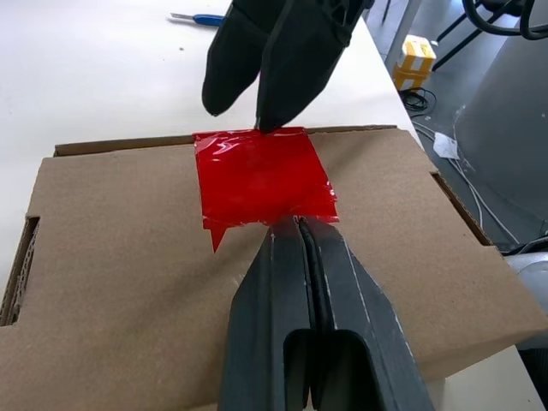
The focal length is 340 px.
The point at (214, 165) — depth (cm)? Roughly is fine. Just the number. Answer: 13
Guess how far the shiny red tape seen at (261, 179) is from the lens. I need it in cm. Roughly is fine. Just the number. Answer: 13
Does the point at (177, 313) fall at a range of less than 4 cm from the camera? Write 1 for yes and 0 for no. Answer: 0
